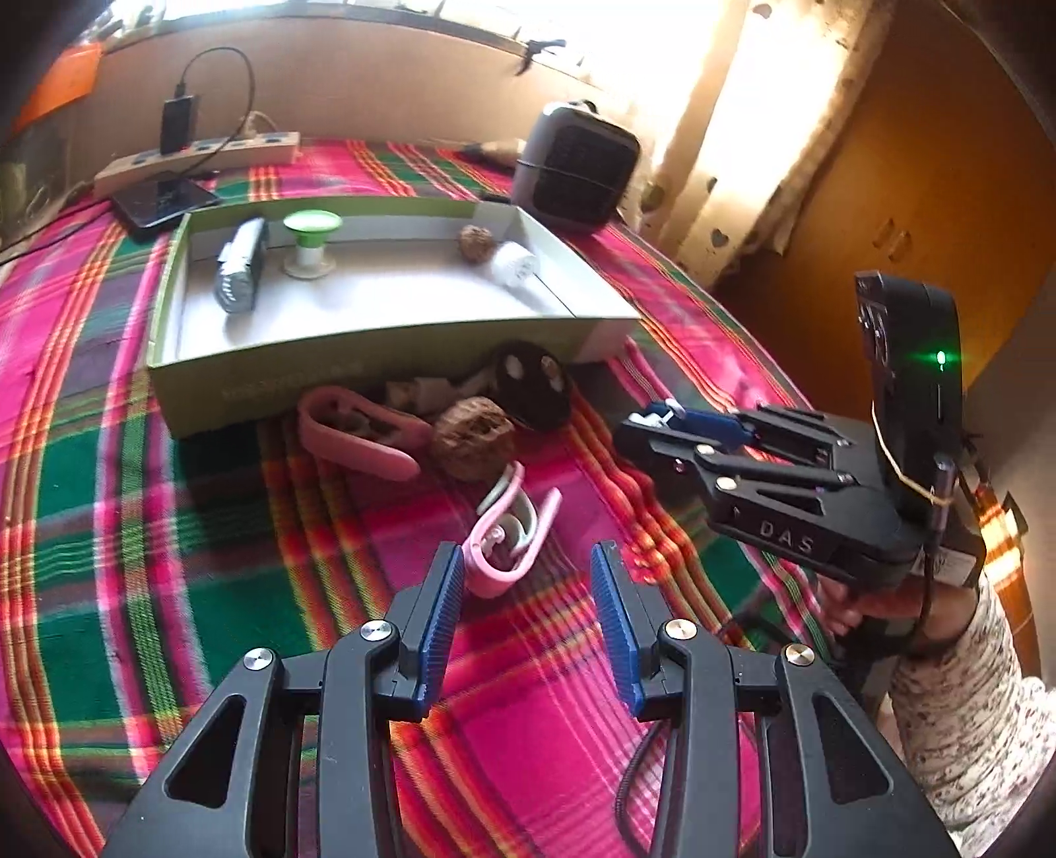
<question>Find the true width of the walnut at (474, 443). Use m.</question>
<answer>0.031</answer>
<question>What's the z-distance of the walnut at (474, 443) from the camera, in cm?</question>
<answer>13.9</answer>
